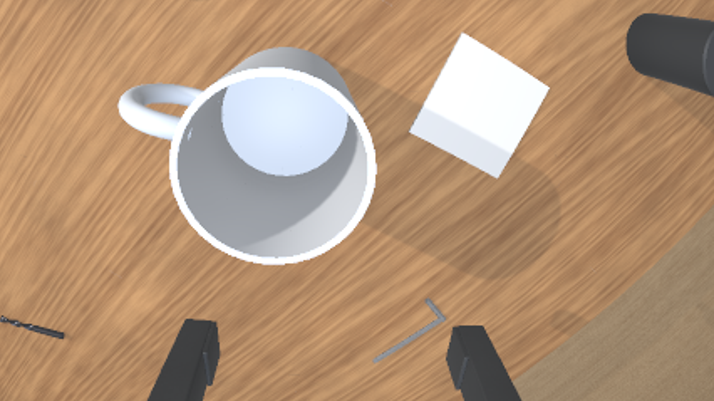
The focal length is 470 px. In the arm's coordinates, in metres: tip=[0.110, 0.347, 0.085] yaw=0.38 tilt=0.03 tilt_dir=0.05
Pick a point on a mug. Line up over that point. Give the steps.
Mug: pixel (265, 155)
Going straight down, the gripper lands at: (322, 172)
Error right in the picture ≈ -0.033 m
Error up in the picture ≈ 0.011 m
Picture right, in the arm's axes = (cos(yaw), sin(yaw)) = (cos(0.38), sin(0.38)) = (0.929, 0.371)
Picture up, in the arm's axes = (-sin(yaw), cos(yaw)) = (-0.371, 0.929)
Move = error right × picture right + error up × picture up = -0.033 × (0.929, 0.371) + 0.011 × (-0.371, 0.929) = (-0.035, -0.002) m
Goal = tip + move = (0.110, 0.347) + (-0.035, -0.002) = (0.075, 0.345) m
Length of the move = √((-0.035)² + (-0.002)²) = 0.035 m
Already lined up (within 0.02 m)? 0.035 ≥ 0.02, so no
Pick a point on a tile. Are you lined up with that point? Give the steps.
Tile: pixel (478, 106)
Going straight down, the gripper lands at: (322, 172)
Error right in the picture ≈ 0.089 m
Error up in the picture ≈ 0.045 m
Picture right, in the arm's axes = (cos(yaw), sin(yaw)) = (cos(0.38), sin(0.38)) = (0.929, 0.371)
Picture up, in the arm's axes = (-sin(yaw), cos(yaw)) = (-0.371, 0.929)
Move = error right × picture right + error up × picture up = 0.089 × (0.929, 0.371) + 0.045 × (-0.371, 0.929) = (0.066, 0.075) m
Goal = tip + move = (0.110, 0.347) + (0.066, 0.075) = (0.176, 0.422) m
Length of the move = √(0.066² + 0.075²) = 0.100 m
Lined up (within 0.02 m)? 0.100 ≥ 0.02, so no
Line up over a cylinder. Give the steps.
Cylinder: pixel (689, 52)
Going straight down, the gripper lands at: (322, 172)
Error right in the picture ≈ 0.189 m
Error up in the picture ≈ 0.099 m
Picture right, in the arm's axes = (cos(yaw), sin(yaw)) = (cos(0.38), sin(0.38)) = (0.929, 0.371)
Picture up, in the arm's axes = (-sin(yaw), cos(yaw)) = (-0.371, 0.929)
Move = error right × picture right + error up × picture up = 0.189 × (0.929, 0.371) + 0.099 × (-0.371, 0.929) = (0.139, 0.162) m
Goal = tip + move = (0.110, 0.347) + (0.139, 0.162) = (0.249, 0.509) m
Length of the move = √(0.139² + 0.162²) = 0.213 m
Already lined up (within 0.02 m)? 0.213 ≥ 0.02, so no
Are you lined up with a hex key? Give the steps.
Hex key: pixel (416, 334)
Going straight down, the gripper lands at: (322, 172)
Error right in the picture ≈ 0.071 m
Error up in the picture ≈ -0.119 m
Picture right, in the arm's axes = (cos(yaw), sin(yaw)) = (cos(0.38), sin(0.38)) = (0.929, 0.371)
Picture up, in the arm's axes = (-sin(yaw), cos(yaw)) = (-0.371, 0.929)
Move = error right × picture right + error up × picture up = 0.071 × (0.929, 0.371) + (-0.119) × (-0.371, 0.929) = (0.110, -0.084) m
Goal = tip + move = (0.110, 0.347) + (0.110, -0.084) = (0.220, 0.263) m
Length of the move = √(0.110² + (-0.084)²) = 0.138 m
Lined up (within 0.02 m)? 0.138 ≥ 0.02, so no
